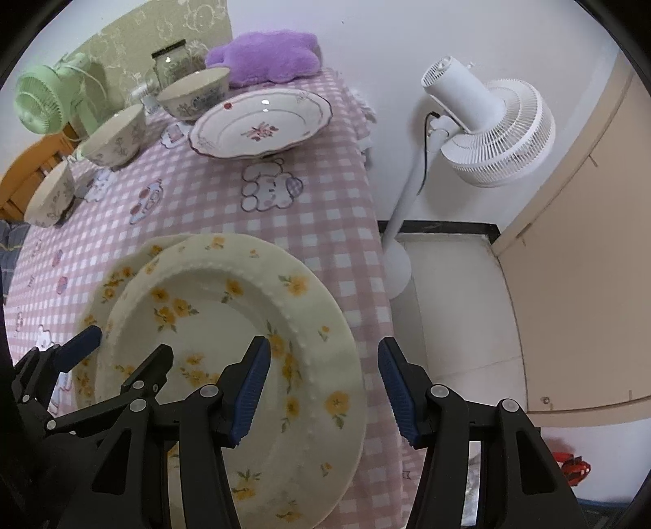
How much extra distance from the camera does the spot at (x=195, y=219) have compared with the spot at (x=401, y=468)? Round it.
3 inches.
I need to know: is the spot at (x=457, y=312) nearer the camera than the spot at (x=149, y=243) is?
No.
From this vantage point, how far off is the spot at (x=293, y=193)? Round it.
9 inches.
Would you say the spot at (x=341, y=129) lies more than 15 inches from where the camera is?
No.
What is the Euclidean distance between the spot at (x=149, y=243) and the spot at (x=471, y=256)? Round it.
47 inches.
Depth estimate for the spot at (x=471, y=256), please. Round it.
40 inches.
